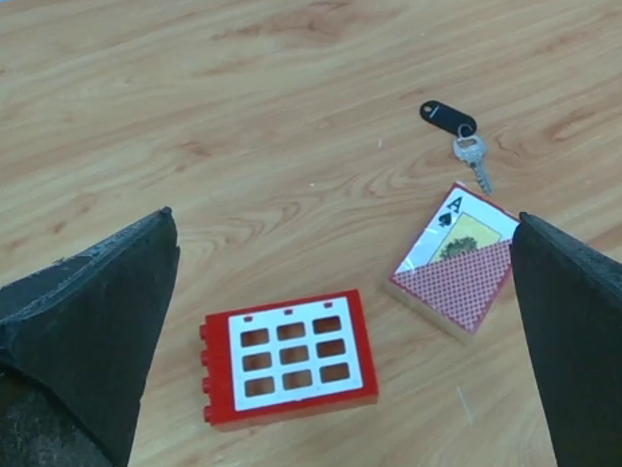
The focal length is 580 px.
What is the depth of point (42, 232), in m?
0.420
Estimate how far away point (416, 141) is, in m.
0.462
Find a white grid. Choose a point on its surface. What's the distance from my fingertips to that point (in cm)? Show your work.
Where the fingertips would meet: pixel (344, 225), depth ≈ 14.9 cm
White grid: pixel (266, 320), depth ≈ 35.2 cm
Ahead = object depth - fingertip depth = 35.2 - 14.9 = 20.3 cm
Right of the fingertips ≈ -4.9 cm
Down from the fingertips ≈ 8.1 cm
Straight-line distance = sqrt(ahead^2 + right^2 + down^2) = sqrt(20.3^2 + (-4.9)^2 + 8.1^2) = 22.4 cm
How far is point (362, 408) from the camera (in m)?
0.355
